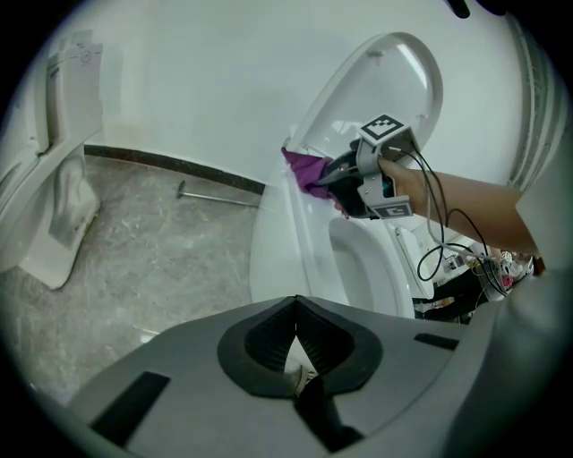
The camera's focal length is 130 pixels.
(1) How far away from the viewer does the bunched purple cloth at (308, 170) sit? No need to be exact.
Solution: 25 centimetres
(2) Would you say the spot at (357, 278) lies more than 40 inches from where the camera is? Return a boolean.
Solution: False
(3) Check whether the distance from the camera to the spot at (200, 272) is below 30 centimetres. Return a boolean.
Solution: False
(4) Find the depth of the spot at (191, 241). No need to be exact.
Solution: 53 centimetres
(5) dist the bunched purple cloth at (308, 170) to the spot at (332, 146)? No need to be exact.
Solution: 18 centimetres
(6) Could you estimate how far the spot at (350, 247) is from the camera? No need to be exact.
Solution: 48 centimetres
